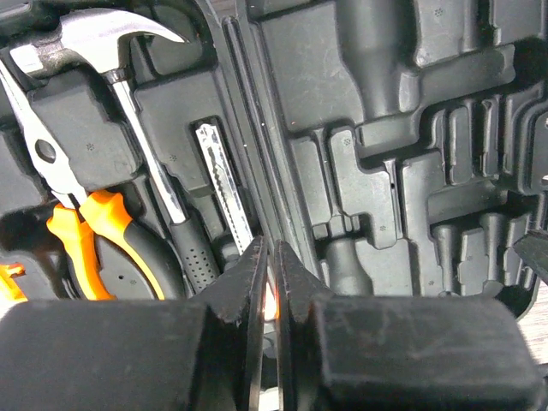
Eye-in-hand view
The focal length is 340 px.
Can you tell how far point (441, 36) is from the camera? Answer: 154 mm
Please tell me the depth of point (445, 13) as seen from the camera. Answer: 150 mm
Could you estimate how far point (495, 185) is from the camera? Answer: 205 mm
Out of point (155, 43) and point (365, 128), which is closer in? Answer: point (155, 43)
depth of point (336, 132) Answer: 170 mm
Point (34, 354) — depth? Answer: 31 mm
